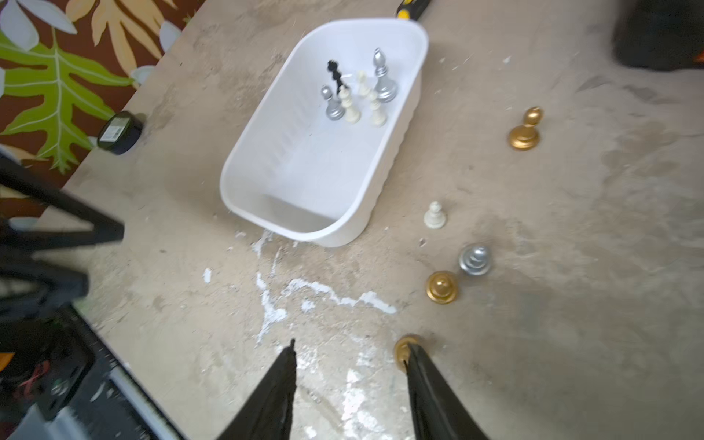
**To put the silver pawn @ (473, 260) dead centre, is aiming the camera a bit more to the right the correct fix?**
Yes.

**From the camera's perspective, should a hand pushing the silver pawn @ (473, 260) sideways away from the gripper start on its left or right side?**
Left.

